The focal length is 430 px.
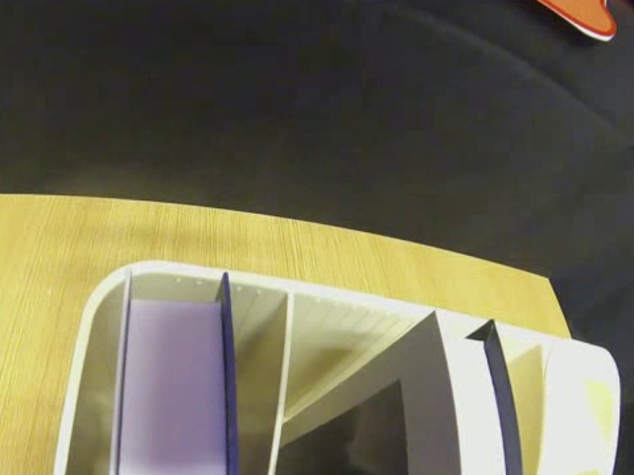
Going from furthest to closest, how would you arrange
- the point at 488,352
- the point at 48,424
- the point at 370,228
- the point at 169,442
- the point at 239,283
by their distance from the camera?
the point at 370,228, the point at 48,424, the point at 239,283, the point at 488,352, the point at 169,442

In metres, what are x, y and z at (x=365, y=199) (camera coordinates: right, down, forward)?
(0.053, -0.047, 0.456)

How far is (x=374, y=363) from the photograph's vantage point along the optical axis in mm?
162

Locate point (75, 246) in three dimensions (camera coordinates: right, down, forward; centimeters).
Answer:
(-23.7, 0.2, 37.6)

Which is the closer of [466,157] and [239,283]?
[239,283]

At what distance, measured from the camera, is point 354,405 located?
0.17 m

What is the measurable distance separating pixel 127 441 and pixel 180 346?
35 mm

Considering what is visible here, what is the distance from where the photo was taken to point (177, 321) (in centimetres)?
11.9

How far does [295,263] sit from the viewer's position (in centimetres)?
45.4

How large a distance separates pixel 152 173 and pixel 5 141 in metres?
0.15

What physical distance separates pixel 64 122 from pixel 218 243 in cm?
20.9

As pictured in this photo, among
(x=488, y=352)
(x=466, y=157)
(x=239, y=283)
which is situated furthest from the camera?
(x=466, y=157)

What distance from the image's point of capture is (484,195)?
431 mm

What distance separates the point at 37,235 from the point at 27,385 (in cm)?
18.8

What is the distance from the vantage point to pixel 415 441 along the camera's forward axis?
0.408ft

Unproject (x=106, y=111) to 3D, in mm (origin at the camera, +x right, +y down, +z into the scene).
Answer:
(-160, -129, 313)

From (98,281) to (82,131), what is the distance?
165 mm

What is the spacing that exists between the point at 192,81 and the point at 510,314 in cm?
48.8

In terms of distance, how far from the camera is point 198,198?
448mm

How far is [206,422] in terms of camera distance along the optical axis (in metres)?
0.10

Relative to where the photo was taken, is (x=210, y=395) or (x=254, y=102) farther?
(x=254, y=102)

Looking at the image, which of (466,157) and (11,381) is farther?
(466,157)

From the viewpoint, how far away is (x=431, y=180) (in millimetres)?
415
